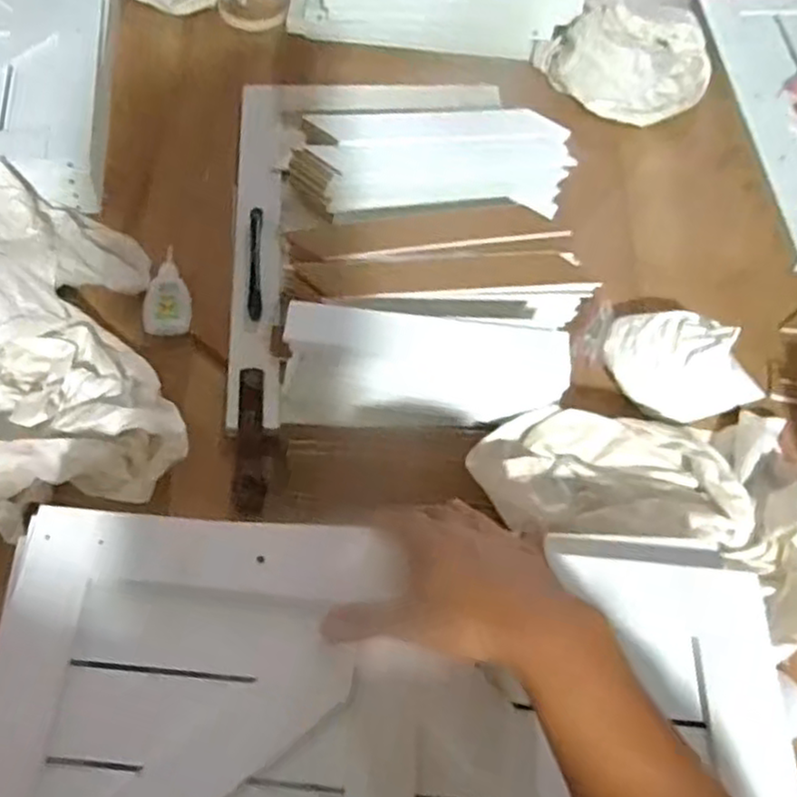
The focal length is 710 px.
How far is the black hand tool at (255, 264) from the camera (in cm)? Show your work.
Edges: (255, 207), (254, 322)
True size across the view ≈ 10.5 cm
Apparent size = sqrt((255 - 254)^2 + (322 - 207)^2) = 115 px
Distance = focal length * true size / apparent size = 710 * 10.5 / 115 = 64.8 cm
